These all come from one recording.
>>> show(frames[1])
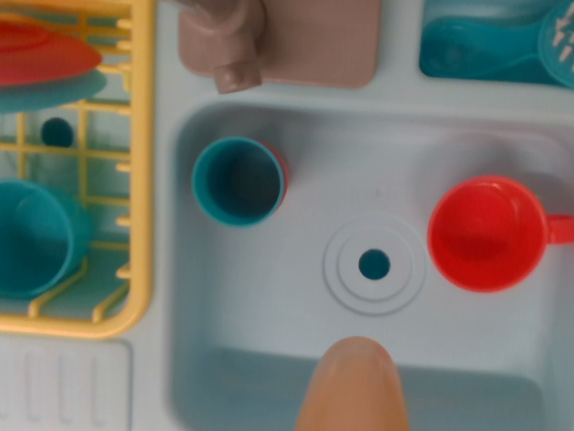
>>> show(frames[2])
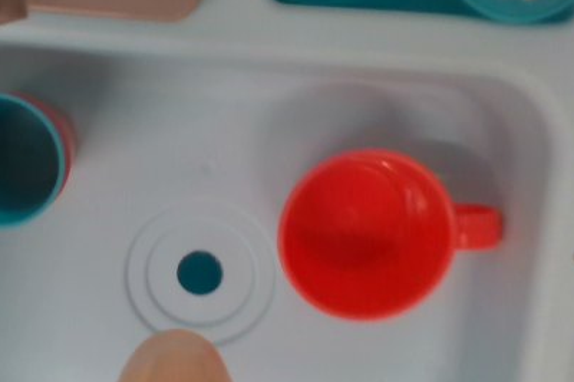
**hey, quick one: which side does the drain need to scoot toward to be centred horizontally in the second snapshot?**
Right.

